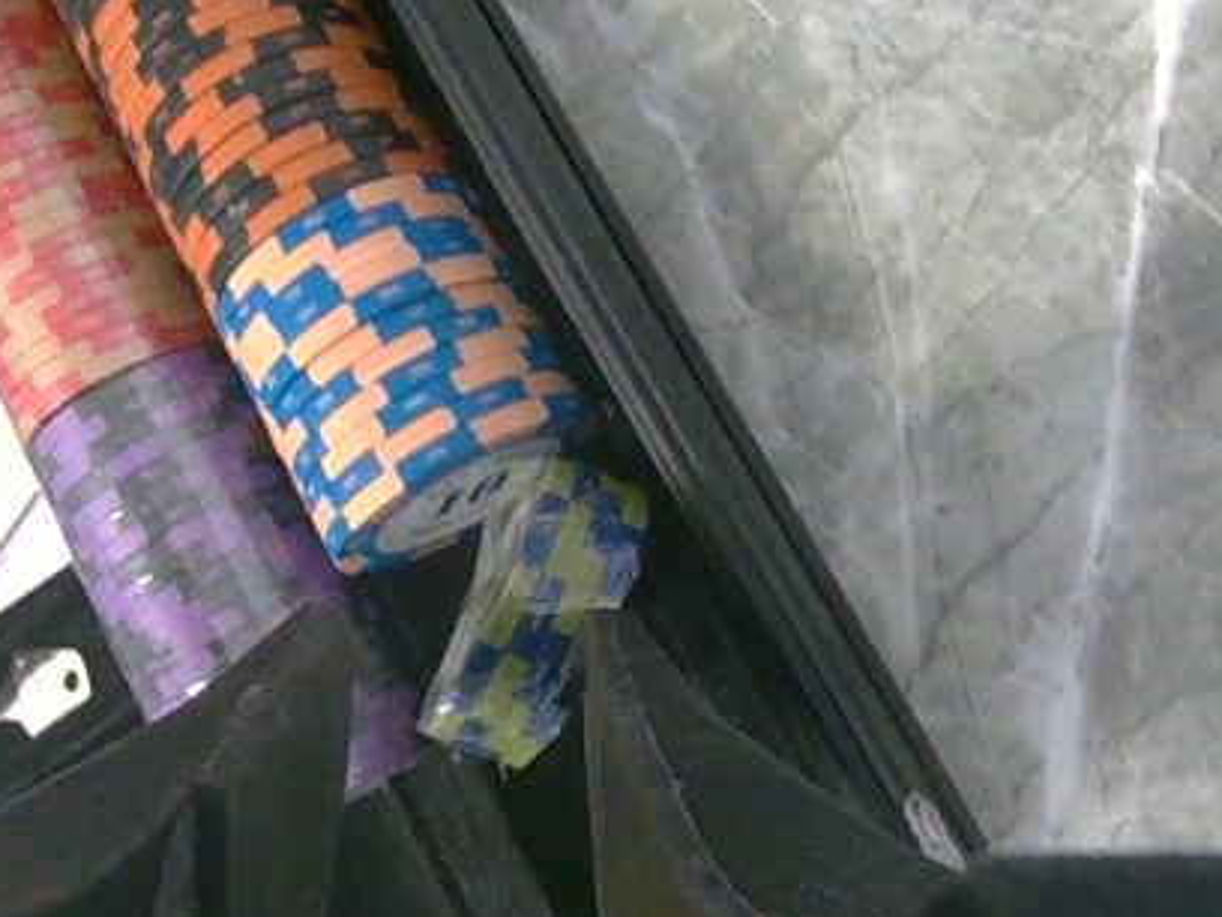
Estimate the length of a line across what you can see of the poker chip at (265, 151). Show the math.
True size ~ 3.7 cm
Opposite edges: (153, 207), (402, 83)
Size in pixels = sqrt((402 - 153)**2 + (207 - 83)**2) = 278 px
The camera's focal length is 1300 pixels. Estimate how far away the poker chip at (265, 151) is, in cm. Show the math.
Distance = focal length * true size / size in pixels = 1300 * 3.7 / 278 = 17.3 cm
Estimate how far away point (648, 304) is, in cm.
16.7
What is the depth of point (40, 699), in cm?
24.9
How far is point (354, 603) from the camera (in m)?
0.181
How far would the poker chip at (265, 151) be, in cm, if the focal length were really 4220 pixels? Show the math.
Distance = focal length * true size / size in pixels = 4220 * 3.7 / 278 = 56.2 cm
